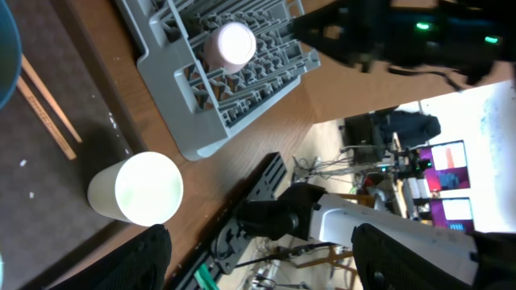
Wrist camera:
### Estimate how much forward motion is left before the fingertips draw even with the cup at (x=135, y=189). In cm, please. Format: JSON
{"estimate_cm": 13.9}

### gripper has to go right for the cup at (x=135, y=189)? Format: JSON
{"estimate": false}

